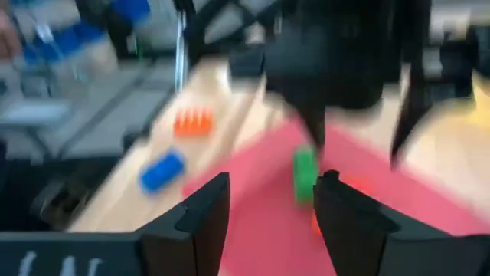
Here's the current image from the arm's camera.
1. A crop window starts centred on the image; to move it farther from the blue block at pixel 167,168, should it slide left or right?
right
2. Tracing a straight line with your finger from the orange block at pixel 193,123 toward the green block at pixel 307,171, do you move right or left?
right
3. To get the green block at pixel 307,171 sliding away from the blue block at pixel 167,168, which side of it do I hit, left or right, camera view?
left
